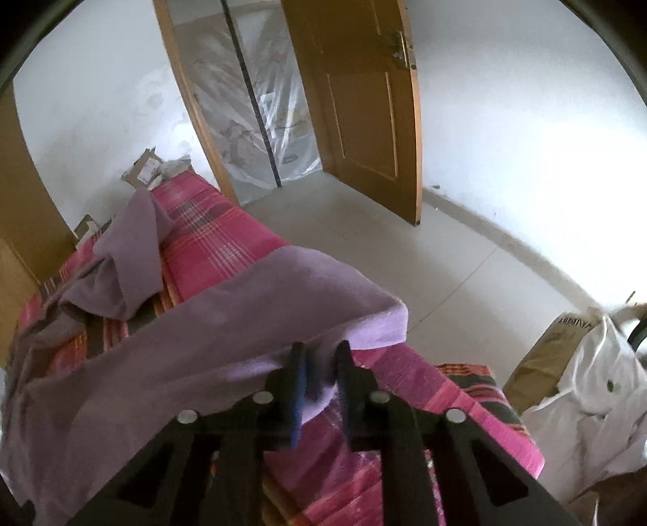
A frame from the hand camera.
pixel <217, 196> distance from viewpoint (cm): 30.6
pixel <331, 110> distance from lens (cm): 127.0
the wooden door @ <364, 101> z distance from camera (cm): 99.3
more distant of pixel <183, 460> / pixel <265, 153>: pixel <265, 153>
